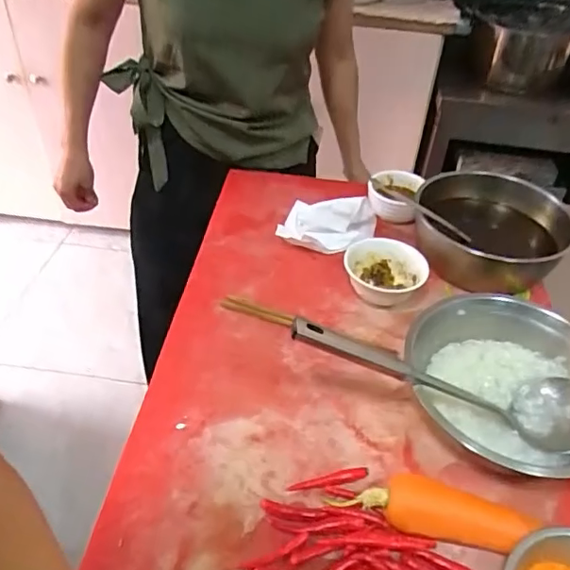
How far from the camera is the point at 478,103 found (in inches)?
60.65

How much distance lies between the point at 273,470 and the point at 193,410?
107mm

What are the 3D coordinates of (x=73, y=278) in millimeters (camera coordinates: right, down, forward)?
(-804, -23, 2031)

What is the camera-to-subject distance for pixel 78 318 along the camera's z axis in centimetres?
203.8

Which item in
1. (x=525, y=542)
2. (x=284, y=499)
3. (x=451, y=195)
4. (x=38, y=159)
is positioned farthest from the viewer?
(x=38, y=159)

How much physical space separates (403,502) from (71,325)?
1.81m

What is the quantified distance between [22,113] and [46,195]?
0.31m

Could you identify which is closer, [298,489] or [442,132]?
[298,489]

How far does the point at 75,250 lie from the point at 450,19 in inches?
58.76

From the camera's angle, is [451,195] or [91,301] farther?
[91,301]

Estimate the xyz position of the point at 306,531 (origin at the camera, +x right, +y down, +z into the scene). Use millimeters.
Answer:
(19, 224, 480)

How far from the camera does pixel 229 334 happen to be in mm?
661

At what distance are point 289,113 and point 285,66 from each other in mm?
117

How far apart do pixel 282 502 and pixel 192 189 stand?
0.61 meters

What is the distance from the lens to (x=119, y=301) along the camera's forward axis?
2.00m

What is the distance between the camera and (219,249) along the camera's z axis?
0.78 metres

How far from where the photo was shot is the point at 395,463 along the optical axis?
1.767ft

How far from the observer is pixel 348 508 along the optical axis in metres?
0.49

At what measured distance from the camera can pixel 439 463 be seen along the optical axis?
0.54 metres

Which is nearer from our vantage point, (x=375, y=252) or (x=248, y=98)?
(x=375, y=252)

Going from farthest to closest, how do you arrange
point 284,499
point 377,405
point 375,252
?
point 375,252 > point 377,405 > point 284,499

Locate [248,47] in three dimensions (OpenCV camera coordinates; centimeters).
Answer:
(-5.2, -34.0, 75.9)

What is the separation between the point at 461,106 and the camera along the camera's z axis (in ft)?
5.07
